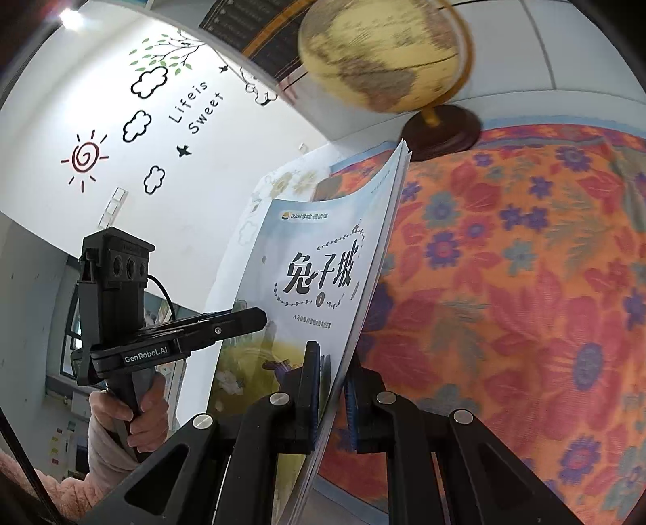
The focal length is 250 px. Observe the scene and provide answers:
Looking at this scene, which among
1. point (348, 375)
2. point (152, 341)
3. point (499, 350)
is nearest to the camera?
point (348, 375)

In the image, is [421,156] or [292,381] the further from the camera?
[421,156]

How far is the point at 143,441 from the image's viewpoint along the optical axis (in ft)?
0.491

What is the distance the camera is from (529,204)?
0.559 ft

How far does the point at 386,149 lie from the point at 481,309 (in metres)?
0.302

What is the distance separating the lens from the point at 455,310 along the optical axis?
196 mm

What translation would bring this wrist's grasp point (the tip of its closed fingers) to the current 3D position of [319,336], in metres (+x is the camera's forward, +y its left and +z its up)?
(0.016, 0.005, 0.007)

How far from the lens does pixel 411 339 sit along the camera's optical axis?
0.701ft

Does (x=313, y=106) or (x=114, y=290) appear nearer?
(x=114, y=290)

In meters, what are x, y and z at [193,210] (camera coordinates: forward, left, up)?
(1.279, 0.787, 0.450)

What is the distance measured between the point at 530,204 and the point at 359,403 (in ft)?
0.791

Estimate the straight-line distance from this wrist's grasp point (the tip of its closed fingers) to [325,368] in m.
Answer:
0.012

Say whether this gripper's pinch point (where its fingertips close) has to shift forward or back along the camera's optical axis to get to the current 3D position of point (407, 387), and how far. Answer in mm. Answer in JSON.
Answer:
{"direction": "forward", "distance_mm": 68}

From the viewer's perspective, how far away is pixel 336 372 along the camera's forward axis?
0.106 m

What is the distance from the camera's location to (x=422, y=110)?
0.264 m

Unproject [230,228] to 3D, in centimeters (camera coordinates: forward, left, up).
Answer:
(145.1, 60.0, 36.3)

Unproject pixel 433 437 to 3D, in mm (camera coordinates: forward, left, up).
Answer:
(64, -35, -49)

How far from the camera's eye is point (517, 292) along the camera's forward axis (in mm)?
162

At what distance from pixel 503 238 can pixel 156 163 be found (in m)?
1.621

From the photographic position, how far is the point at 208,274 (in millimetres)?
1365

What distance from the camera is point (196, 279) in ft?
4.327

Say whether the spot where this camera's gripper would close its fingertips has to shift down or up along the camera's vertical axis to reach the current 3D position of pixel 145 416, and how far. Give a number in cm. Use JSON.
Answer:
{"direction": "down", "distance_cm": 8.0}

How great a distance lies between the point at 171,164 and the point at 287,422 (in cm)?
160.9

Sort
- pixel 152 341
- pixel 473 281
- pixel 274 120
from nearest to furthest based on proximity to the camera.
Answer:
pixel 152 341, pixel 473 281, pixel 274 120

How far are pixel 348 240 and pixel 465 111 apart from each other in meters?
0.305

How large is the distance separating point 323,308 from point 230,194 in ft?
5.085

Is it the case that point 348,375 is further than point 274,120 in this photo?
No
